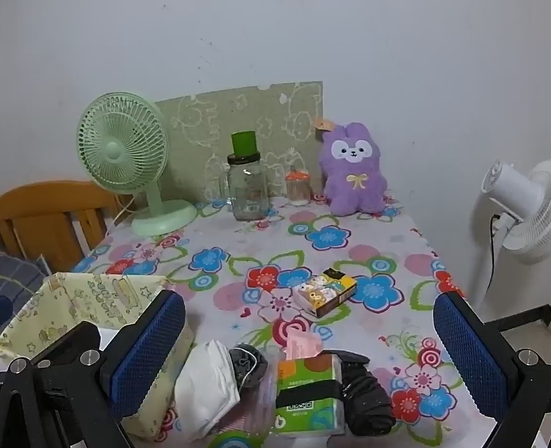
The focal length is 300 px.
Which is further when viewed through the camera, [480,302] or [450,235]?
[480,302]

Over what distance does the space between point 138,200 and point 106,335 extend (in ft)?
1.80

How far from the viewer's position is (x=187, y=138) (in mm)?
731

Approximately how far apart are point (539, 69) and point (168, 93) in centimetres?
107.3

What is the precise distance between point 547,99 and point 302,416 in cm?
102.7

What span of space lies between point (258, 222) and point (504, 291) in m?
0.97

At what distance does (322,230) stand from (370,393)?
0.38 meters

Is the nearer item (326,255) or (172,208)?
(326,255)

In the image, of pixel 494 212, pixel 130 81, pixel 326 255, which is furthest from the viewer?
pixel 494 212

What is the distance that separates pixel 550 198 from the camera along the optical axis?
18.54 inches

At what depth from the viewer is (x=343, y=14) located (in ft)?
1.85

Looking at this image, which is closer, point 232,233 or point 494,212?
point 232,233

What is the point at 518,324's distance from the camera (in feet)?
3.14

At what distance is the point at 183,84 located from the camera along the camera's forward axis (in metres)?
0.67

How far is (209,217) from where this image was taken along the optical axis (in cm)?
70.0

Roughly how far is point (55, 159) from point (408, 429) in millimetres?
1099

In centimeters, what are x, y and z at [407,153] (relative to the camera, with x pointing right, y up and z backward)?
(33.6, 18.1, -69.7)

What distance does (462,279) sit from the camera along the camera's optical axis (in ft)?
2.79

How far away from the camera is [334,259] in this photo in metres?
0.48

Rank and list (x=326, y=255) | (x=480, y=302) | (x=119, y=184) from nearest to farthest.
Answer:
(x=326, y=255)
(x=119, y=184)
(x=480, y=302)

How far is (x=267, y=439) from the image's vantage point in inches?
8.76

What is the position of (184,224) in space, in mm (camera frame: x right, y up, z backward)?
(-211, -3, -672)

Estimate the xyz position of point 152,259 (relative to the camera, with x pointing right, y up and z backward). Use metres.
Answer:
(-0.242, -0.071, -0.546)
